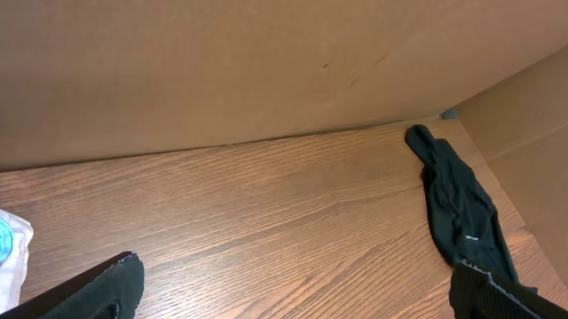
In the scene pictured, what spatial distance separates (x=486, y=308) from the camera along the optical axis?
7.7 centimetres

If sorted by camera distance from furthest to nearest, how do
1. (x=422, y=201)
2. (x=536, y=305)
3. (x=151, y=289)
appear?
(x=422, y=201)
(x=151, y=289)
(x=536, y=305)

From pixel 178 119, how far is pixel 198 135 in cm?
7.1

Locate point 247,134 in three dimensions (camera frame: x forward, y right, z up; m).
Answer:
(0.557, -0.062, 0.043)

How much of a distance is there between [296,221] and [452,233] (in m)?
0.40

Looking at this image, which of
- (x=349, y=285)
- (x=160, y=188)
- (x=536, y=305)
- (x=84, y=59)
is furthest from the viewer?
(x=349, y=285)

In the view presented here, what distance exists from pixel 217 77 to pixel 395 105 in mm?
464

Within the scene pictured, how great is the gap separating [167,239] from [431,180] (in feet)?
2.04

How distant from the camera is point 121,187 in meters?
0.46

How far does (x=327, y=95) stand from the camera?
1.687 feet

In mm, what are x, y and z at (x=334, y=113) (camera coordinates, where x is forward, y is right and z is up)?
(608, 97, 88)

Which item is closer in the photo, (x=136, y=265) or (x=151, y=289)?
(x=136, y=265)

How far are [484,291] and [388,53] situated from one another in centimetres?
41.5

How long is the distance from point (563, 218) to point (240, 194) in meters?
0.90

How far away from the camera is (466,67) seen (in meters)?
0.62

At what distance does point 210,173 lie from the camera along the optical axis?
0.54 m

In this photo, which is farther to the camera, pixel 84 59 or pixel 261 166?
pixel 261 166

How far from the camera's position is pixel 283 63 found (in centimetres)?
37.5

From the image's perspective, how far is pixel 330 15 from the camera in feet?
1.04

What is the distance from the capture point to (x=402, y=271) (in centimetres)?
62.1

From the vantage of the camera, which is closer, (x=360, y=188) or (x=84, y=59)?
(x=84, y=59)

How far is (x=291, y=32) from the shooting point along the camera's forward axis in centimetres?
32.2

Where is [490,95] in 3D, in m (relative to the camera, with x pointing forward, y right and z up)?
(0.952, 0.634, 0.197)
